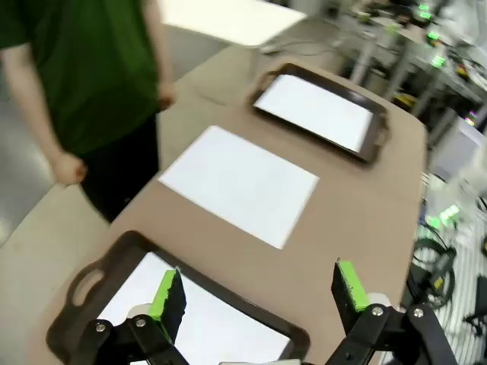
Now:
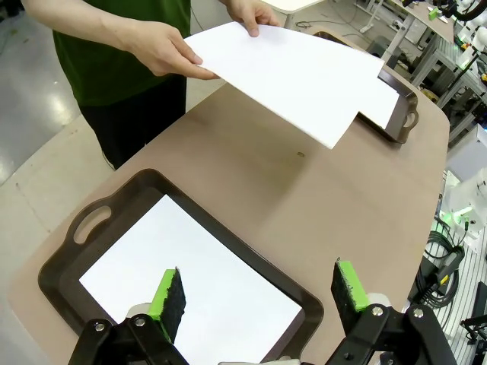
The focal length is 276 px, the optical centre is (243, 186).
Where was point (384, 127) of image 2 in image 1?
[355, 149]
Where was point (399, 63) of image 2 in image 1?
[374, 71]
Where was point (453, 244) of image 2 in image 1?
[445, 246]
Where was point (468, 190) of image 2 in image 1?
[452, 191]
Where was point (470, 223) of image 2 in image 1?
[459, 222]
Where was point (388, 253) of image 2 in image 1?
[372, 274]
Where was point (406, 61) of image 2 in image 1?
[380, 68]
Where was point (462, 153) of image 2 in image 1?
[448, 149]
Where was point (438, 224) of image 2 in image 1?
[427, 230]
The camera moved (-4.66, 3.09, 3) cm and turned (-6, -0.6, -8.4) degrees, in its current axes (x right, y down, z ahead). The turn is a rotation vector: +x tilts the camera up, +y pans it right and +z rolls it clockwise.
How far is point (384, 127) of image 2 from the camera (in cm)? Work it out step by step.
Match in image 1: (355, 149)
Lens distortion: too large to triangulate
Depth ≈ 65.2 cm
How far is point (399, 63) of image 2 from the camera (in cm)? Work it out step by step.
Match in image 1: (374, 71)
Lens distortion: too large to triangulate
Depth ≈ 232.5 cm
